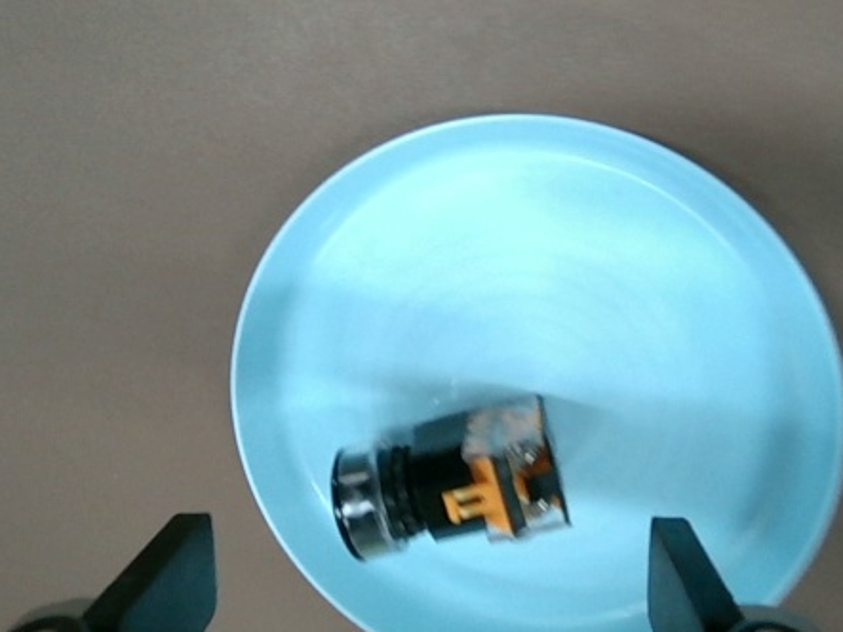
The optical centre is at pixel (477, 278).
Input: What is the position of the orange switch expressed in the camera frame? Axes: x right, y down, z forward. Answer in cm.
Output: [-0.7, 6.2, 20.8]
